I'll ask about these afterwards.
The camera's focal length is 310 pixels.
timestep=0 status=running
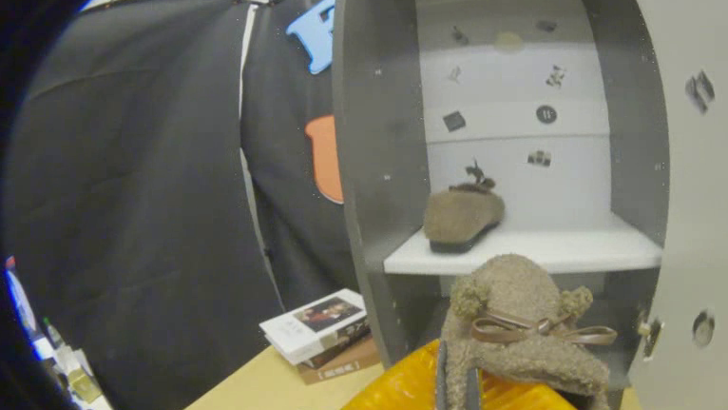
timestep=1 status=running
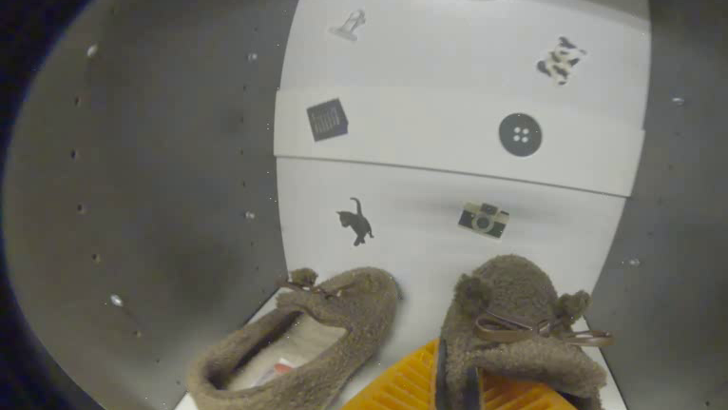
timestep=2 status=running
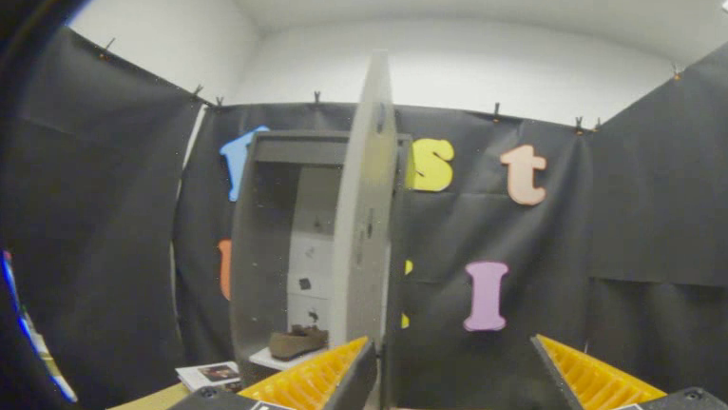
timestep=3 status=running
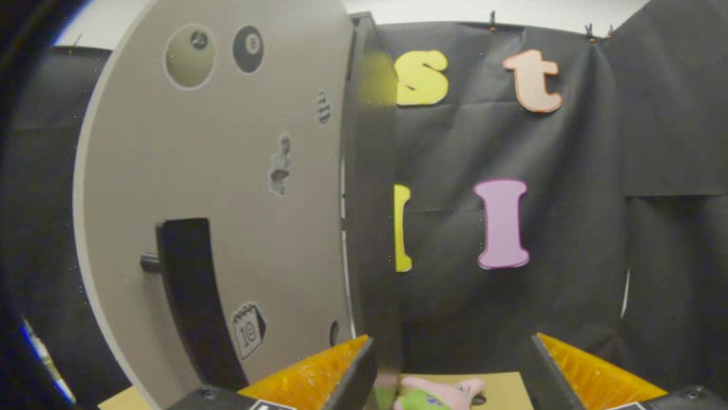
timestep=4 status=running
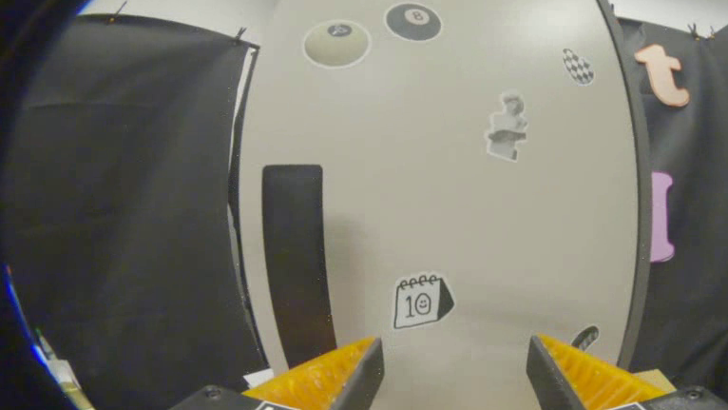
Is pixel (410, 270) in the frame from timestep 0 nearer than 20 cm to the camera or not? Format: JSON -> {"estimate": false}
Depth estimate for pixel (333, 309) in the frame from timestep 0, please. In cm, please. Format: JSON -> {"estimate_cm": 69.9}
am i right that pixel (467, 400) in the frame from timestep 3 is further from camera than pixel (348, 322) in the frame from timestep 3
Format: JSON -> {"estimate": true}
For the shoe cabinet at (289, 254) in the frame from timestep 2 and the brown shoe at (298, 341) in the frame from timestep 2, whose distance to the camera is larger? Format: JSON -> {"estimate": "shoe cabinet"}
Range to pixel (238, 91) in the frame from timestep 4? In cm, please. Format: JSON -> {"estimate_cm": 113.6}
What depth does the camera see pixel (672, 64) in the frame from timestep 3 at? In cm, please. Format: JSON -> {"estimate_cm": 42.0}
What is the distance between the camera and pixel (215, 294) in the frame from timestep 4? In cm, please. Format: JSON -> {"estimate_cm": 97.6}
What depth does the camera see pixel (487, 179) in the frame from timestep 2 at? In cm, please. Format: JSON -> {"estimate_cm": 113.8}
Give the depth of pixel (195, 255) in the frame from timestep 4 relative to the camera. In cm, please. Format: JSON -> {"estimate_cm": 93.6}
